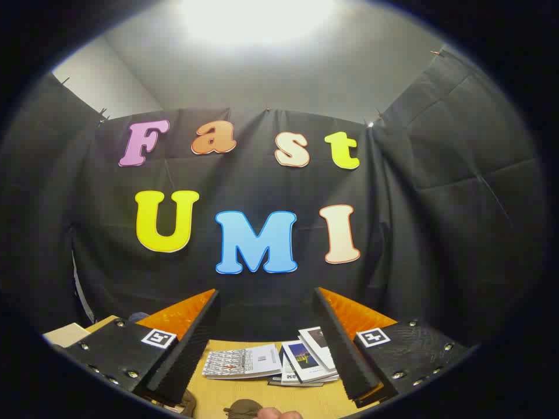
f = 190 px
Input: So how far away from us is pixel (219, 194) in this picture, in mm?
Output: 828
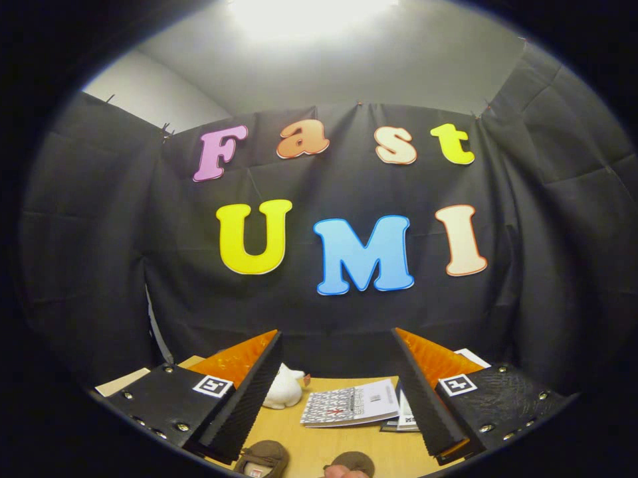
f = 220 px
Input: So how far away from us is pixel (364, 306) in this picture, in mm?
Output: 746
